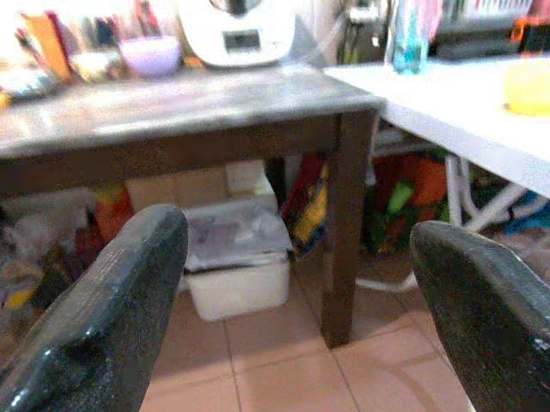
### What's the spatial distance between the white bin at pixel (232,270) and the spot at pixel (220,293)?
The estimated distance from the spot at pixel (220,293) to the white bin at pixel (232,270) is 0.099 meters.

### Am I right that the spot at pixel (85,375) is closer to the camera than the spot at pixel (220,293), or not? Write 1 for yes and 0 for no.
1

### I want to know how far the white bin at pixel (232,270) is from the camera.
The white bin at pixel (232,270) has a depth from the camera of 0.957 meters.

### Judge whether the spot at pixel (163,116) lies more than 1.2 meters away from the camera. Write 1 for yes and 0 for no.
0

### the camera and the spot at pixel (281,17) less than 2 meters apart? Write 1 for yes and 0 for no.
1

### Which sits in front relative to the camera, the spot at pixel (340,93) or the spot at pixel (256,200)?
Of the spot at pixel (340,93) and the spot at pixel (256,200), the lower depth value goes to the spot at pixel (340,93).

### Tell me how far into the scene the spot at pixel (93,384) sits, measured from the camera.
The spot at pixel (93,384) appears at a camera distance of 0.057 meters.

